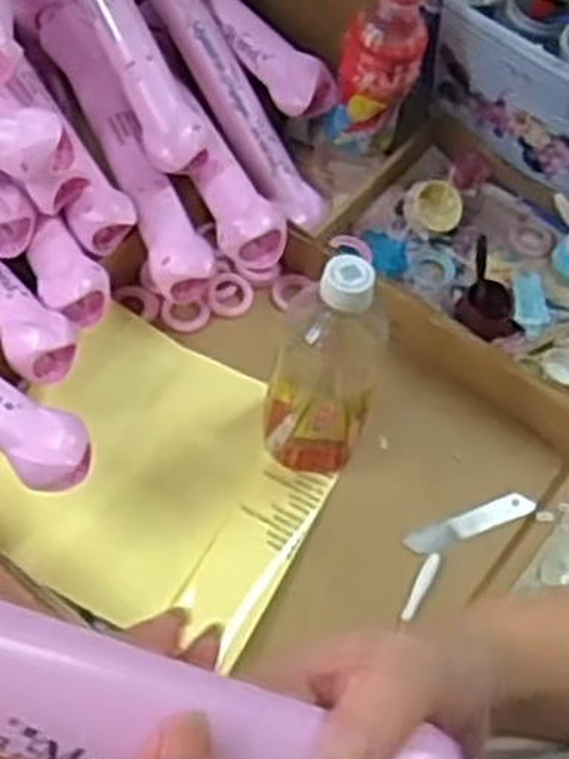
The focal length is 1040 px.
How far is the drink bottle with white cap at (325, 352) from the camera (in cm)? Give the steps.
Opposite edges: (366, 259), (294, 476)
Actual span ≈ 14.7 cm
Span in pixels = √((366 - 294)² + (476 - 259)²) = 229 px
Depth = focal length · actual span / span in pixels = 1040 · 14.7 / 229 = 66.8 cm
